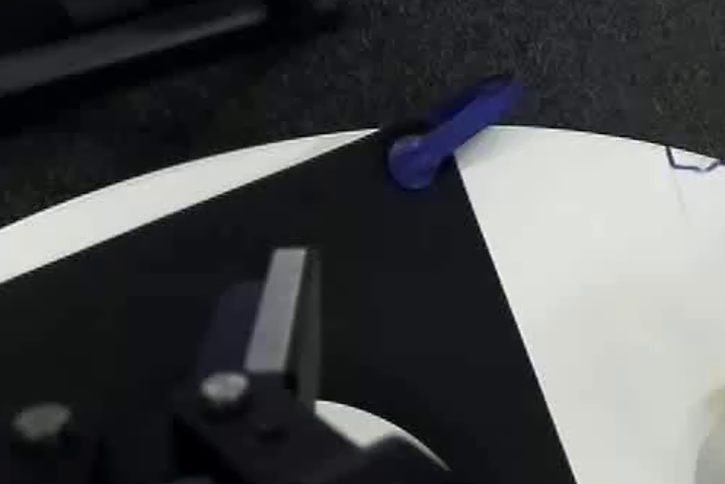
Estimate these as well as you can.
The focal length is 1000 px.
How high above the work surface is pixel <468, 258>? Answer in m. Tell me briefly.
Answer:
It's 0.000 m up.
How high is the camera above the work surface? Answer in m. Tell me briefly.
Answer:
It's 0.521 m up.
